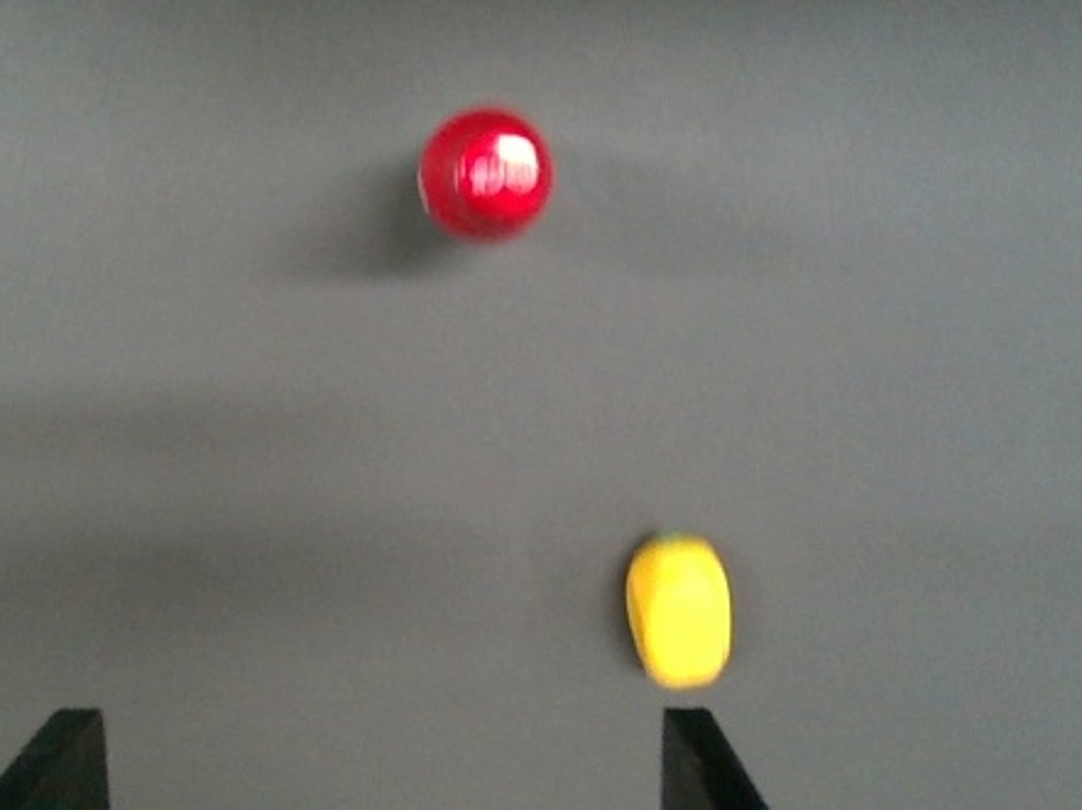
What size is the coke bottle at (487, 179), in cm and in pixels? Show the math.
Actual size ≈ 4.4 cm
Opposite edges: (487, 108), (487, 241)
Apparent size = 241 - 108 = 133 px
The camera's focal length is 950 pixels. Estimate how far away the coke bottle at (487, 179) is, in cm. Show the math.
Distance from the camera = focal length × actual size / apparent size = 950 × 4.4 / 133 = 31.4 cm
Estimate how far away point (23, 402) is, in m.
0.486
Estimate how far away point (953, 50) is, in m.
0.458
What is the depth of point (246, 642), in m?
0.518
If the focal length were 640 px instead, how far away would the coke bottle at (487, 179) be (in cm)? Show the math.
Distance from the camera = focal length × actual size / apparent size = 640 × 4.4 / 133 = 21.2 cm
